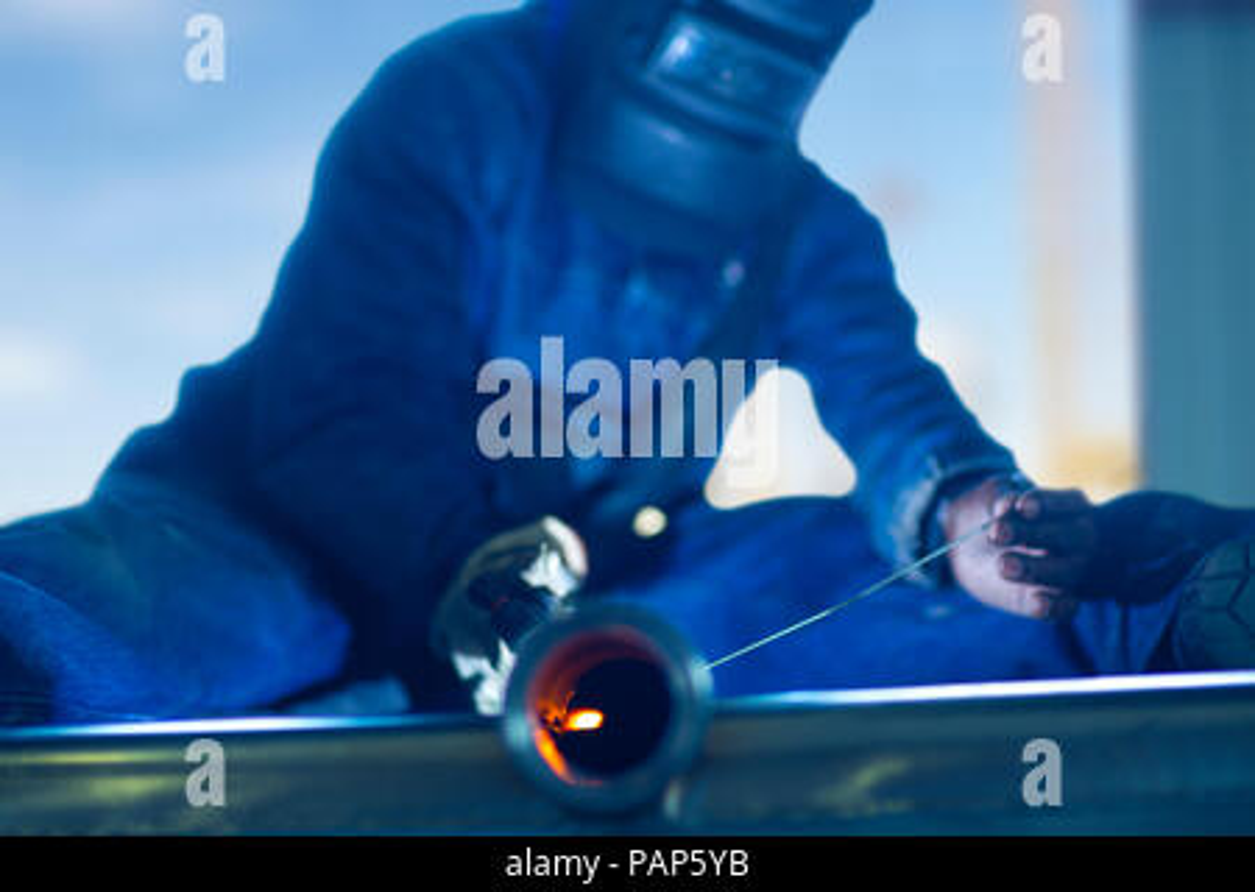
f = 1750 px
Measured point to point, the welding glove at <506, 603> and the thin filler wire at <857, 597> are 1.0 ft apart.
